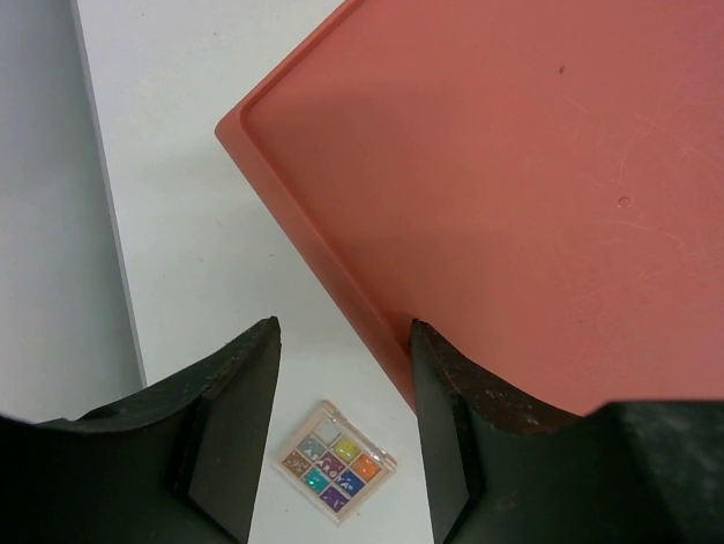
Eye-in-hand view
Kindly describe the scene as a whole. A white surface is seen from a camera mounted near a gripper, whose two black fingers extend into the view from the bottom. A large red object with a raised rim and a scratched surface occupies much of the right side. A small, clear-edged palette with a grid of coloured squares lies near the bottom, between the fingers.
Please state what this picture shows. The picture shows a black two-fingered gripper above a white surface that holds a large red, tray-like object and a small palette of coloured squares.
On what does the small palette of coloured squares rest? On the white surface
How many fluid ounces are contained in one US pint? 16 US fluid ounces
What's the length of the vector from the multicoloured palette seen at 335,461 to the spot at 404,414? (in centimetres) 6.7
